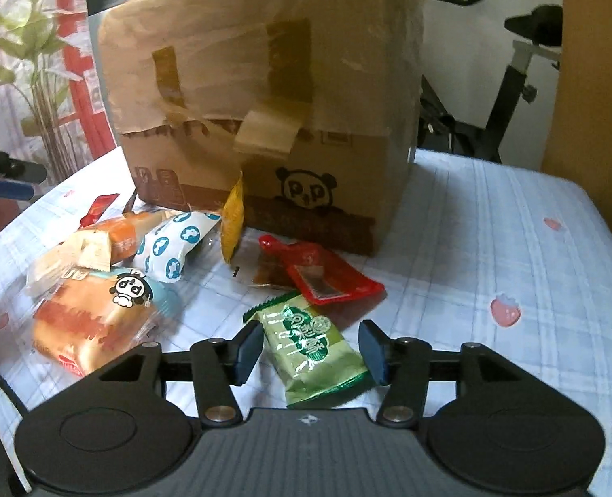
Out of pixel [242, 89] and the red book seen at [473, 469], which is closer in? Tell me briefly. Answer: The camera can't see the red book from here.
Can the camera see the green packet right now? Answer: Yes.
